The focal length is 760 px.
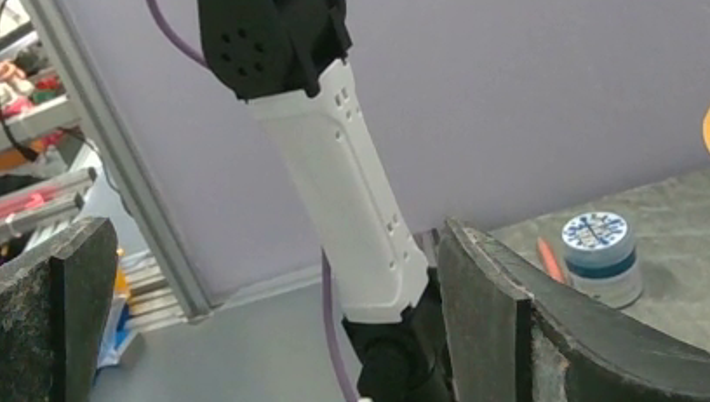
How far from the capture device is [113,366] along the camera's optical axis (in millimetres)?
883

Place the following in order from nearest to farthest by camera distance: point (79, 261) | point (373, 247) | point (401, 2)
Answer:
1. point (79, 261)
2. point (373, 247)
3. point (401, 2)

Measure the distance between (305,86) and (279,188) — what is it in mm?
410

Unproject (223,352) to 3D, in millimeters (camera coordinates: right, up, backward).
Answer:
(-147, -166, -843)

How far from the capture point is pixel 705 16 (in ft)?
2.63

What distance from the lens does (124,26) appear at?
767 millimetres

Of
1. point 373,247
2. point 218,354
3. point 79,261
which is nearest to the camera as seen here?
point 79,261

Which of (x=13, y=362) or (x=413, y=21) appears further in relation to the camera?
(x=413, y=21)

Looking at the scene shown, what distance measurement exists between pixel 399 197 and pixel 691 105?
1.108ft

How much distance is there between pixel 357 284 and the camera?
555mm

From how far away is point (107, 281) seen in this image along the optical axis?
5.63 inches

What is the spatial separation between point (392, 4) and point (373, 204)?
1.075 ft

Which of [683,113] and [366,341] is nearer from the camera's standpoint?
[366,341]

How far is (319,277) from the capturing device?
90.8 centimetres

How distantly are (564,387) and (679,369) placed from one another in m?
0.01

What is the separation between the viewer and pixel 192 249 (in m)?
0.90

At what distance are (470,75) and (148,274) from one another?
0.52 meters

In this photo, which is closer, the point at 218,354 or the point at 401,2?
the point at 401,2

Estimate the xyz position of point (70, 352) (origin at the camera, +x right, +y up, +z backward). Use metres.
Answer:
(-0.045, -0.024, -0.119)

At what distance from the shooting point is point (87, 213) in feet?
4.25

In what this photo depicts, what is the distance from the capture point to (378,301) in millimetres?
557

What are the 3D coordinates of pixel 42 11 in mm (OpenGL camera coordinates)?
(-320, 193, -738)

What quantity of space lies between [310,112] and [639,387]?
0.42 metres
